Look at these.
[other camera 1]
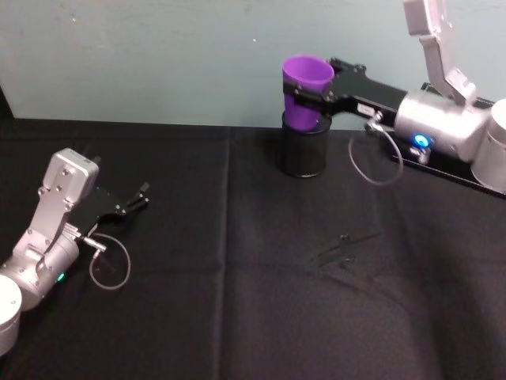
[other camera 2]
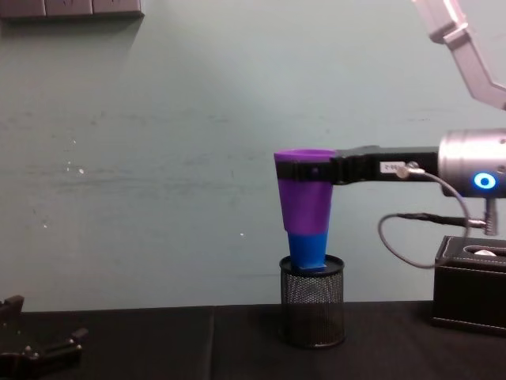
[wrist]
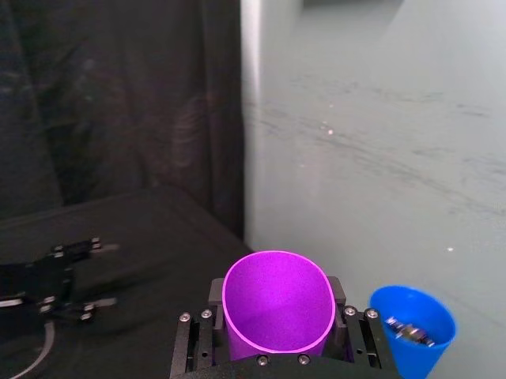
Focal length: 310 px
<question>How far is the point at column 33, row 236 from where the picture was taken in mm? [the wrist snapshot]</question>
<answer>approx. 643 millimetres</answer>
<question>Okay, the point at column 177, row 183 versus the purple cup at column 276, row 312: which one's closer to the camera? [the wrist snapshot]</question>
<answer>the purple cup at column 276, row 312</answer>
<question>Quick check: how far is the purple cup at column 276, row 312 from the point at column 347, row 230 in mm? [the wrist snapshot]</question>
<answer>approx. 632 millimetres</answer>
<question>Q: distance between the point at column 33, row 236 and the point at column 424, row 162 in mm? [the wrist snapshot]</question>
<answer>approx. 786 millimetres</answer>
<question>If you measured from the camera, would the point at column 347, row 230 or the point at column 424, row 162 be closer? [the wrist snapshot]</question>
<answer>the point at column 424, row 162</answer>
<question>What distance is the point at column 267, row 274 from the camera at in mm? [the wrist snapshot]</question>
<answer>approx. 166 millimetres</answer>
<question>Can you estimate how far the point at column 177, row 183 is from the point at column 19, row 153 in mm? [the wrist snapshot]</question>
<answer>approx. 379 millimetres</answer>
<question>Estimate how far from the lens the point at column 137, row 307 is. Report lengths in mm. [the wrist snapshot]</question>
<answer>approx. 473 millimetres</answer>
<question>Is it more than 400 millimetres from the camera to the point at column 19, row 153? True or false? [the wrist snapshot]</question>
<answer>true</answer>
